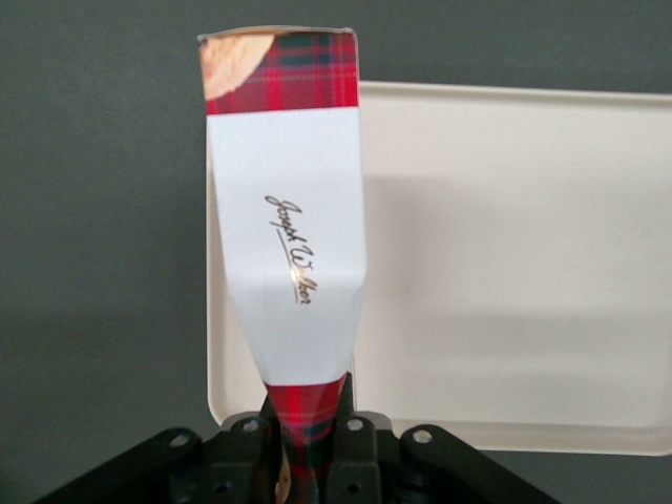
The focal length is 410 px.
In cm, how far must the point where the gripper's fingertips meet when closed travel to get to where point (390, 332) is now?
16.7

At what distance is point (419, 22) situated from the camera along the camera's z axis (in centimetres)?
29.1

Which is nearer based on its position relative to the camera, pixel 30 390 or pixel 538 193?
pixel 538 193

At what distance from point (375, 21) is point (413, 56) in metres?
0.036

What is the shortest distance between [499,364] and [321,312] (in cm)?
25.8

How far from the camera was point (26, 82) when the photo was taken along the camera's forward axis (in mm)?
299

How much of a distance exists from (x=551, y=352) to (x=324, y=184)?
0.293m

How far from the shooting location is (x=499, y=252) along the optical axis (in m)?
0.312

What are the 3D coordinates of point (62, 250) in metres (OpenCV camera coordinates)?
(-0.217, -0.006, 0.317)

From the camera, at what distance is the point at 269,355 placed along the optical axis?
11.7 cm

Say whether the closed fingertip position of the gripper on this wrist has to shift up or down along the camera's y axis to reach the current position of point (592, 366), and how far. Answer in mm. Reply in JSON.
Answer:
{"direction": "down", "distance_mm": 35}

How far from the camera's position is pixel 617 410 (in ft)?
1.078

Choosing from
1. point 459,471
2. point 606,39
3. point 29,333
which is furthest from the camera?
point 29,333

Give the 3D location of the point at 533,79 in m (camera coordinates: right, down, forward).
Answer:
(0.142, -0.130, 0.295)

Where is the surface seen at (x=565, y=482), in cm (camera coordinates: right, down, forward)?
(19.1, 19.0, 34.1)

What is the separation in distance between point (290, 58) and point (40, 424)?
0.386 metres

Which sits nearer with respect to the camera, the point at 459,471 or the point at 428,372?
the point at 459,471

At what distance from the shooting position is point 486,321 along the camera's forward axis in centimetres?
32.0

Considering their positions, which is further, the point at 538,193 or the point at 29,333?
the point at 29,333

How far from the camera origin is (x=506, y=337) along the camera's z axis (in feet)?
1.054

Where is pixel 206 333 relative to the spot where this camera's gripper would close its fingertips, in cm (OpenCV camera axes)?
(-9.4, 0.8, 16.2)

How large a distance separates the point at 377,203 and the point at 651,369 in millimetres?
257

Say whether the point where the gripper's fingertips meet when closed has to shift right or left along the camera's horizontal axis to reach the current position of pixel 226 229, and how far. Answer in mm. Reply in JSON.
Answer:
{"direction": "left", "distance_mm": 18}

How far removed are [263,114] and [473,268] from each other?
0.249 m

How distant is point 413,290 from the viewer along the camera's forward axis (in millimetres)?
317

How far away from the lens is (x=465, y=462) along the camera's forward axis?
0.319 ft

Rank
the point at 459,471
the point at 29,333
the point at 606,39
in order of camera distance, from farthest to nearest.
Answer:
the point at 29,333 > the point at 606,39 > the point at 459,471
